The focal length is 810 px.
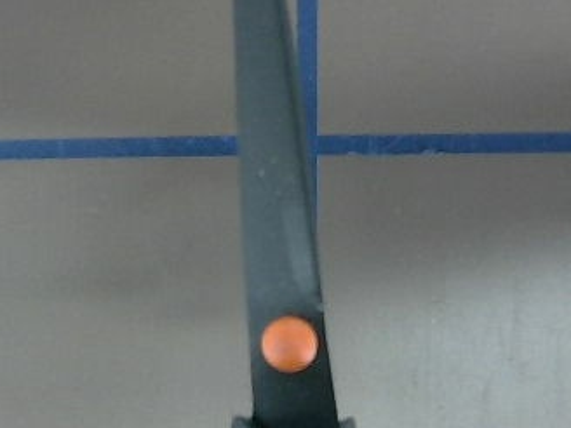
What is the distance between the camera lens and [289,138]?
0.465 feet

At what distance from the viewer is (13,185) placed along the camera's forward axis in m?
0.401

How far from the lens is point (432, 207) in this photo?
1.341 ft

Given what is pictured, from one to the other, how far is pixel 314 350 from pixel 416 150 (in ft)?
0.909

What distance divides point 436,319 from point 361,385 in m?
0.051

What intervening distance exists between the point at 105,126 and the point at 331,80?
114 millimetres

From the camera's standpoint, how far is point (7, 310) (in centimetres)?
40.6

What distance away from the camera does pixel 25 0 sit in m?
0.395

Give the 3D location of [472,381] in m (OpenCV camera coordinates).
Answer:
(0.095, 0.086, 0.415)

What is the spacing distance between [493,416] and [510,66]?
17.6cm

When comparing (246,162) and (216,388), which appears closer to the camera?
(246,162)

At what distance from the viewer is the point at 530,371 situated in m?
0.416

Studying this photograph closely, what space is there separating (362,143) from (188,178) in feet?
0.290

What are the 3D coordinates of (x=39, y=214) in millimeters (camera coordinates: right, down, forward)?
(-125, 0, 403)

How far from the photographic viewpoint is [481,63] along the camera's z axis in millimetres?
405

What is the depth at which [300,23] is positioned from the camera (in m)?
0.401

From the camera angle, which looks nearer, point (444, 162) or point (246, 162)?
point (246, 162)

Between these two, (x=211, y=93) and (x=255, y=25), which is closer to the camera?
(x=255, y=25)

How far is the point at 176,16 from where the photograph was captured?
398mm

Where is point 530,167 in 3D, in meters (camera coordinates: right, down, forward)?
(0.120, -0.022, 0.409)

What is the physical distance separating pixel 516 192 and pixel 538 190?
1.1 centimetres
